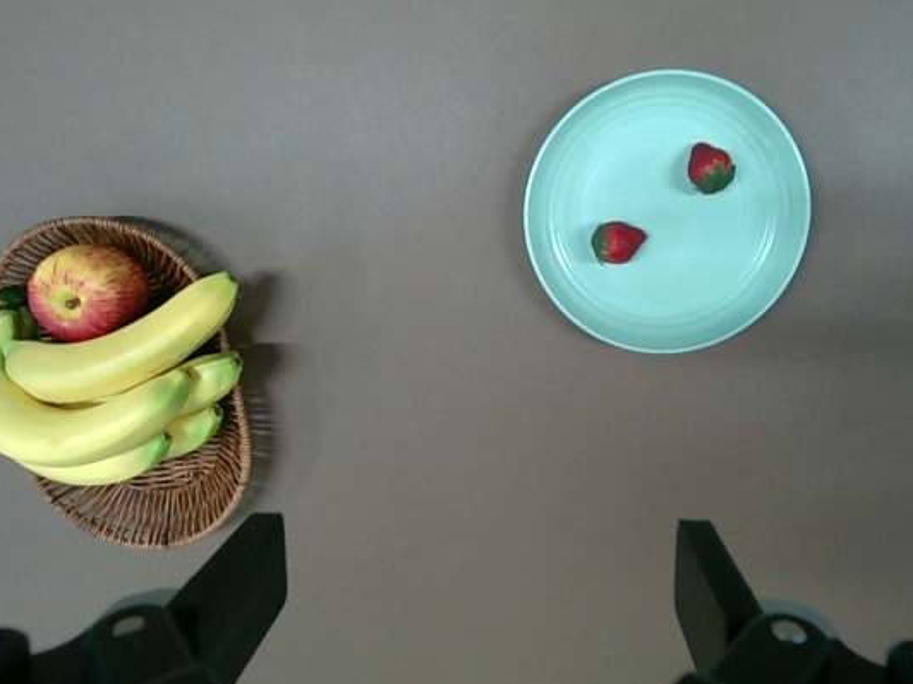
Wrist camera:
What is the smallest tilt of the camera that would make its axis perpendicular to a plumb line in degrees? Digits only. 71
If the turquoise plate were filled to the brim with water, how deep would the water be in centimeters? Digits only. 1.6
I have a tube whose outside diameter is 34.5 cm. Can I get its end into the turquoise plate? nope
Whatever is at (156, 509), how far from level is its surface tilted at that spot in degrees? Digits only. 29
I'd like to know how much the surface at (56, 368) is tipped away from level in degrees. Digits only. 22
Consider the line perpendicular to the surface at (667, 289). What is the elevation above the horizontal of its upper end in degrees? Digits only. 86
